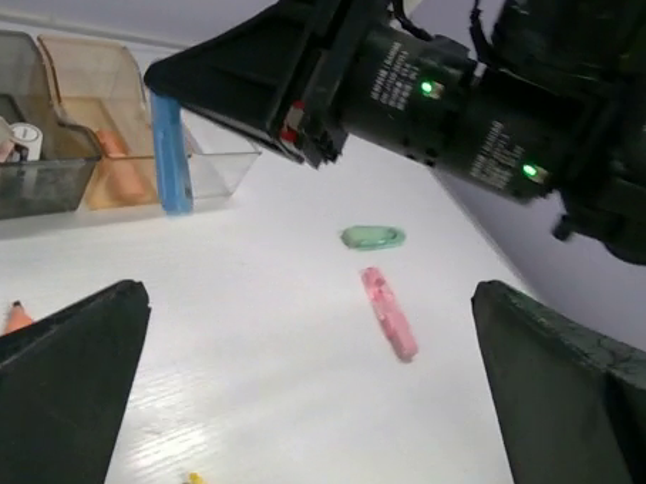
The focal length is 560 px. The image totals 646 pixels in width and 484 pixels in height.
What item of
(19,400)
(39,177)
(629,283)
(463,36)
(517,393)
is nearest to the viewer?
(19,400)

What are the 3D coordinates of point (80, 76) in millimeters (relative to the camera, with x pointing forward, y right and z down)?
(539, -236, -161)

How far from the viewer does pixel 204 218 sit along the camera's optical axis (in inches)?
21.15

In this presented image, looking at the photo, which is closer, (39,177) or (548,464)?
(548,464)

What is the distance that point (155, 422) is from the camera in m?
0.380

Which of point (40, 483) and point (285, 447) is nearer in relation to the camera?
point (40, 483)

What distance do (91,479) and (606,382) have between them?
0.103m

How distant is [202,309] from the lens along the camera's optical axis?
46.4cm

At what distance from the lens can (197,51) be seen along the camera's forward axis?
26.9cm

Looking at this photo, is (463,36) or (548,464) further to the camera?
(463,36)

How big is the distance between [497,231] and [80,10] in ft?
2.160

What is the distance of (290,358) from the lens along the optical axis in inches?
18.81

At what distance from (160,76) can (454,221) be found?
598 millimetres

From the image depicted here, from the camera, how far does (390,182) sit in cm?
78.2

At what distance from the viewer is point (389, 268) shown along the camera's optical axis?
0.640 meters

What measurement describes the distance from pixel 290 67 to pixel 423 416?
371 millimetres

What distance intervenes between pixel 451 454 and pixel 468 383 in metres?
0.097

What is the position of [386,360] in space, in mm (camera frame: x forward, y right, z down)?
(538, 61, 114)

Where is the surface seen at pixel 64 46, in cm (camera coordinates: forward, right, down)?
(50.5, -23.6, -17.9)

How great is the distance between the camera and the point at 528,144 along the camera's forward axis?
239 millimetres

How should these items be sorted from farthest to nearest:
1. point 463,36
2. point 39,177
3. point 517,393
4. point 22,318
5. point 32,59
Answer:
point 463,36 → point 32,59 → point 39,177 → point 22,318 → point 517,393

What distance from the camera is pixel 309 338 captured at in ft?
1.653

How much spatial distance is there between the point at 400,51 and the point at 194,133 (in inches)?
16.01
